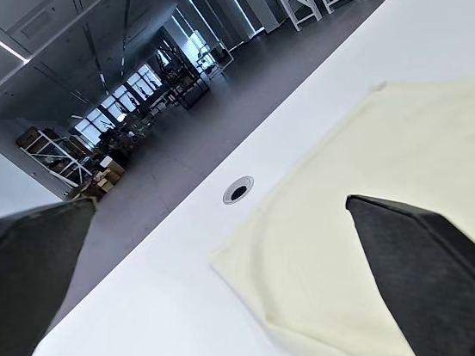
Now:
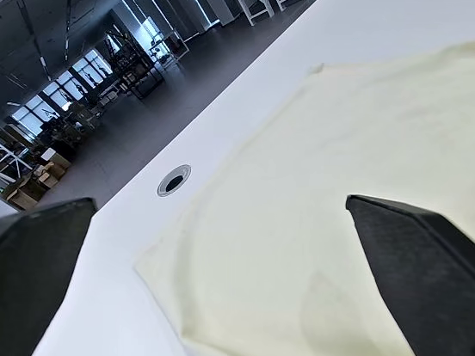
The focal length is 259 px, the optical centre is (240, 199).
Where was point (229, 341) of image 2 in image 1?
[309, 327]
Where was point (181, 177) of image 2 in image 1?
[244, 187]
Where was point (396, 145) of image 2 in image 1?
[458, 164]
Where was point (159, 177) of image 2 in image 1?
[223, 187]
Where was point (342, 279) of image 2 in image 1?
hidden
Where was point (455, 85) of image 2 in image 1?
out of view
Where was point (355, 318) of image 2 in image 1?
hidden
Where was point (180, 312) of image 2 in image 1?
[260, 302]
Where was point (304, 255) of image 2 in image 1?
hidden
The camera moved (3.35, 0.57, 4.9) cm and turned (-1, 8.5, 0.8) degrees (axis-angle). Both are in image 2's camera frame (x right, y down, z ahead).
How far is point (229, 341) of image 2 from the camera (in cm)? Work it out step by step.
Same point in image 1: (309, 327)
Lens distortion: small
Corrected for the turn = (309, 327) rotated by (1, -8.5, -0.8) degrees = (270, 317)
Shift in x = 270 - 229 = 41 px
Pixels from centre = 270 - 240 = 30 px
Depth = (focal length × move right - pixels from centre × move ahead) / shift = (259 × 3.35 - 30 × 4.9) / 41 = (867.65 - 147) / 41 = 720.65 / 41 = 17.6 cm
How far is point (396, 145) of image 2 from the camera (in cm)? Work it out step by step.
Same point in image 1: (458, 164)
Lens distortion: small
Corrected for the turn = (458, 164) rotated by (1, -8.5, -0.8) degrees = (399, 161)
Shift in y = 161 - 145 = 16 px
Pixels from centre = 161 - 199 = -38 px
Depth = (focal length × move down - pixels from centre × move ahead) / shift = (259 × 0.57 - (-38) × 4.9) / 16 = (147.63 - (-186.2)) / 16 = 333.83 / 16 = 20.9 cm
